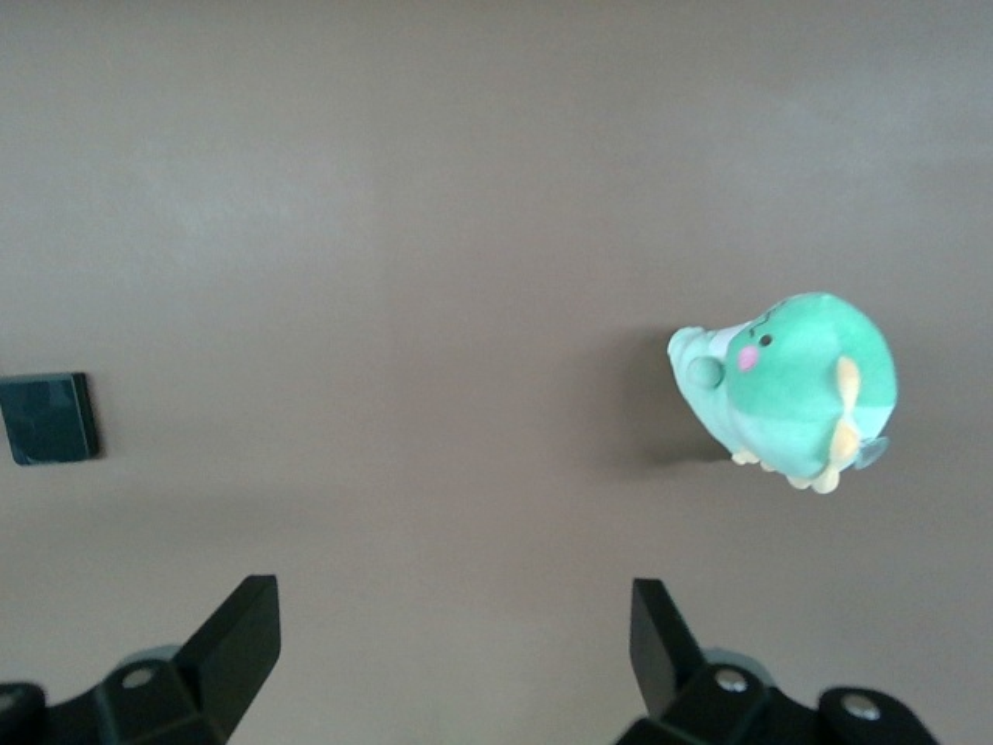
(1) Is it the phone at (50, 418) or the green plush dinosaur at (788, 385) that's farther from the camera?
Solution: phone
(2) With the gripper opened to 10 in, will the green plush dinosaur at (788, 385) fit between the fingers? Write 1 for yes and 0 for no.
Solution: 1
